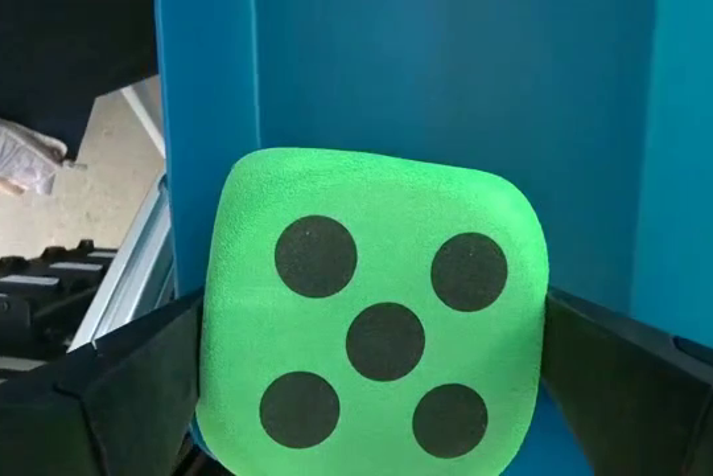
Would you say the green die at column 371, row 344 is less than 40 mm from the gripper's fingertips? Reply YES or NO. YES
